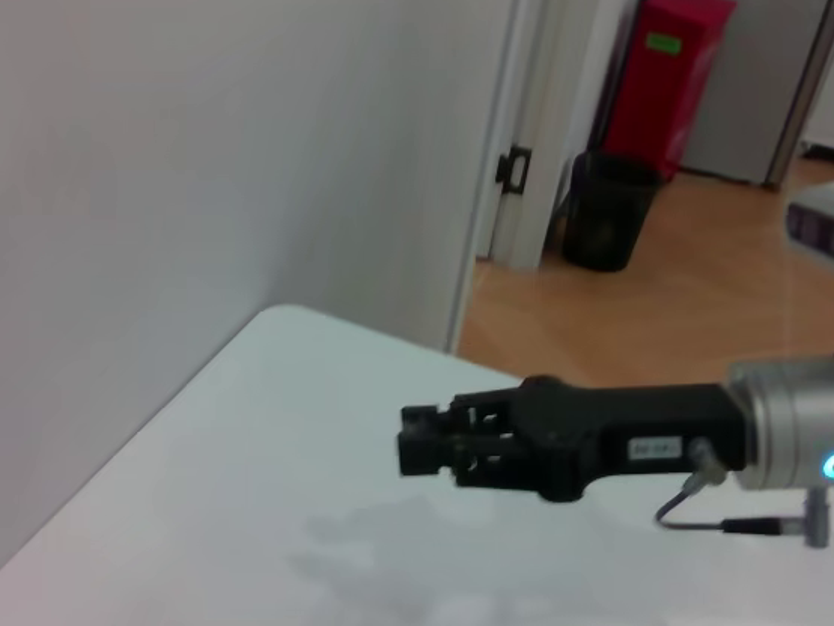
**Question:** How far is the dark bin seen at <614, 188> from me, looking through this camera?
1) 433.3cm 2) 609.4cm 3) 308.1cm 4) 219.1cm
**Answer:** 4

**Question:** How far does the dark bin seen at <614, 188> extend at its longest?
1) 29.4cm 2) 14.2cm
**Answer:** 1

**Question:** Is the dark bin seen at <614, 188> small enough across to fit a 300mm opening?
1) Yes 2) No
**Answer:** 1

